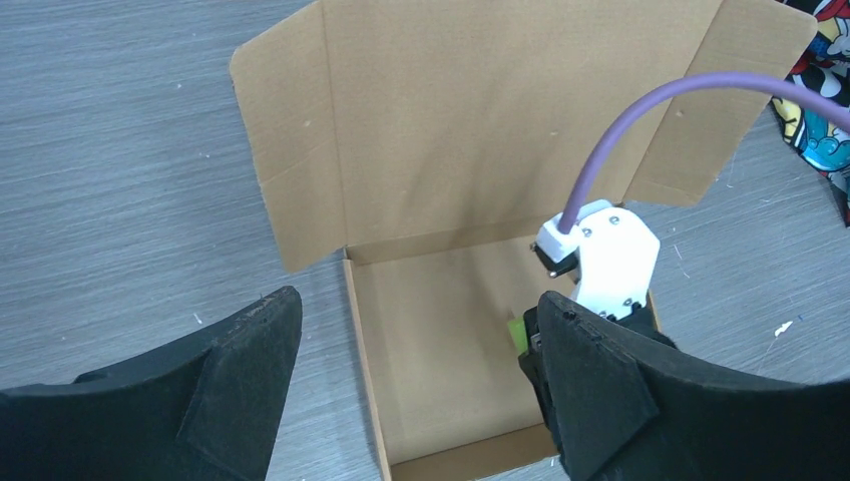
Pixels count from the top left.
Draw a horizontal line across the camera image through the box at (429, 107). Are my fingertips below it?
Yes.

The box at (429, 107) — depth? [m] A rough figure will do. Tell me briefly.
Depth: 0.27 m.

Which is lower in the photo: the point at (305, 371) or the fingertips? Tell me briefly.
The point at (305, 371) is lower in the photo.

